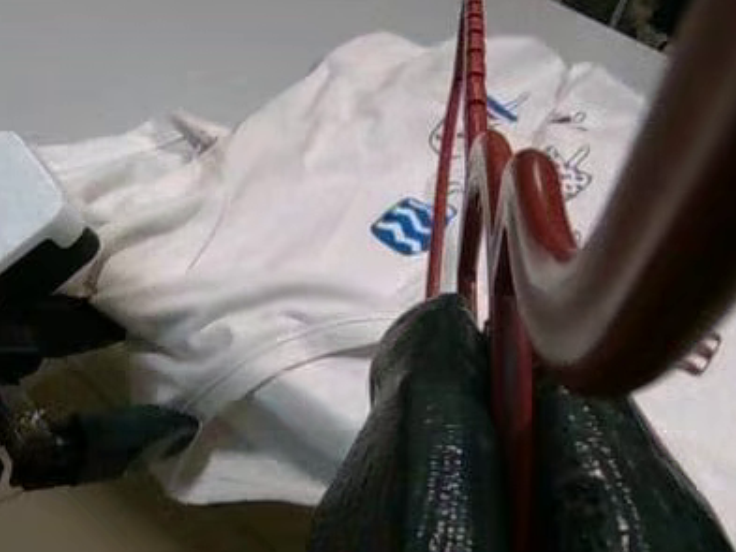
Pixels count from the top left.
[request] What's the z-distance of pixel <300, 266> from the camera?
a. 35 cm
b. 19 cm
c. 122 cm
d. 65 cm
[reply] a. 35 cm
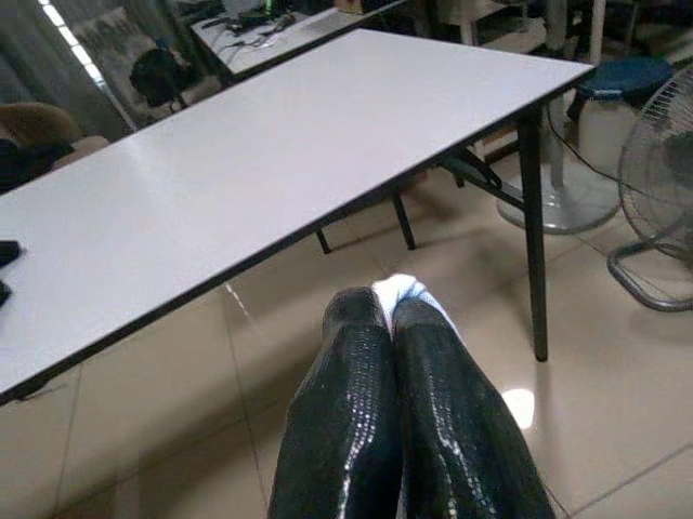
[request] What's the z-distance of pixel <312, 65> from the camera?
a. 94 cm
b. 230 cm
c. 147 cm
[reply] a. 94 cm
